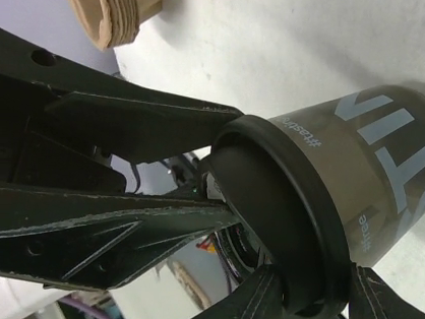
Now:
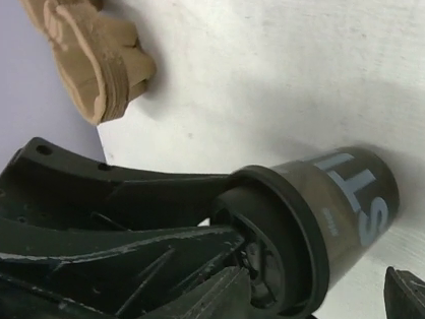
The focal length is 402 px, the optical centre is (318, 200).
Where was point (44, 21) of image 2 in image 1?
out of view
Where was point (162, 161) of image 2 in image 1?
[176, 90]
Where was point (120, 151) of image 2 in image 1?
[133, 65]
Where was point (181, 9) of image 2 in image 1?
out of view
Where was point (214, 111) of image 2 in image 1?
[236, 59]
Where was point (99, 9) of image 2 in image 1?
out of view
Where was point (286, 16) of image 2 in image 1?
out of view
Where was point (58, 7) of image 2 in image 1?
out of view
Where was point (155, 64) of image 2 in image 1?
out of view
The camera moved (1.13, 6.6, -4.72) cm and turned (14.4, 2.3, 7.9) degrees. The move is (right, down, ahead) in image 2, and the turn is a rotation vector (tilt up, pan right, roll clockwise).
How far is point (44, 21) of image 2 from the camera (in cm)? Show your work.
Match in image 1: out of view, so can't triangulate
Depth by eye ≈ 42.0 cm
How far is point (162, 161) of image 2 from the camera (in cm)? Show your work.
Match in image 1: (176, 90)
Lens distortion: small
Without the rotation = (176, 90) rotated by (-14.4, -2.3, -7.9) degrees = (155, 214)
Parallax in y = 214 - 161 = 53 px
Pixels from centre = 214 - 200 = 14 px
Depth = (focal length * move down - pixels from centre * move ahead) / parallax = (402 * 6.6 - 14 * (-4.72)) / 53 = (2653.2 - (-66.08)) / 53 = 2719.28 / 53 = 51.3 cm
